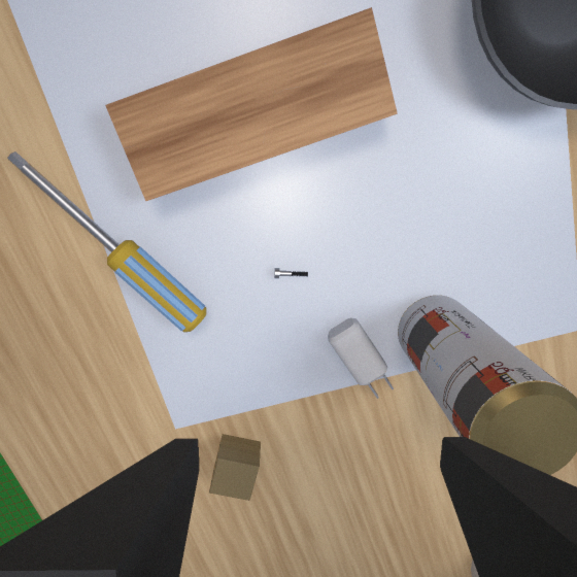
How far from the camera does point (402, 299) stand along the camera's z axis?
0.318 m

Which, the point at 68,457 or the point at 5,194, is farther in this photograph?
the point at 68,457

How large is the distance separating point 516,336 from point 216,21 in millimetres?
297

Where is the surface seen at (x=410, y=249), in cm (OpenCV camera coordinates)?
(8.5, -2.7, 30.8)

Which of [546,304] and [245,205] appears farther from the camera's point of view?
[546,304]

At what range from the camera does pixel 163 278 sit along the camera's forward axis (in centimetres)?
29.0

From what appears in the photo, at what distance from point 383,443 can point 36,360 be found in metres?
0.274

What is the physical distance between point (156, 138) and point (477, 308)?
0.808 ft

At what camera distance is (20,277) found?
1.008 feet

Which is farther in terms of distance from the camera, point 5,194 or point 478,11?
point 5,194

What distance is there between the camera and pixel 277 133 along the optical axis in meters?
0.252

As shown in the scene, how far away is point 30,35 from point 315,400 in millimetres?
306

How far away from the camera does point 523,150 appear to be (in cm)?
29.0

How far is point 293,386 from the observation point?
1.104ft

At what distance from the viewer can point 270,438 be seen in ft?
1.147

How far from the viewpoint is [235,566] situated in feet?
1.267

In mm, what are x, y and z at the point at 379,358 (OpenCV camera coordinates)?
(65, 49, 312)
